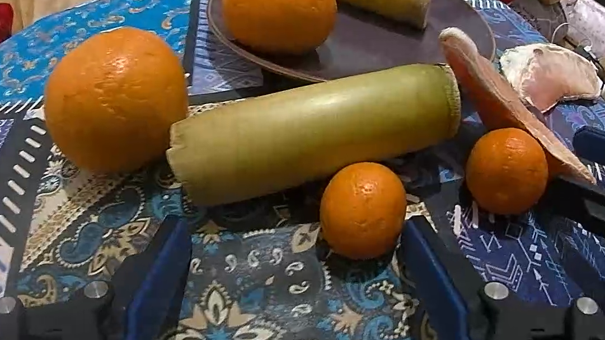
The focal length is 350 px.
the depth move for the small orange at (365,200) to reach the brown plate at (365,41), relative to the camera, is farther
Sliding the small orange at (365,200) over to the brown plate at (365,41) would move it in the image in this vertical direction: up.
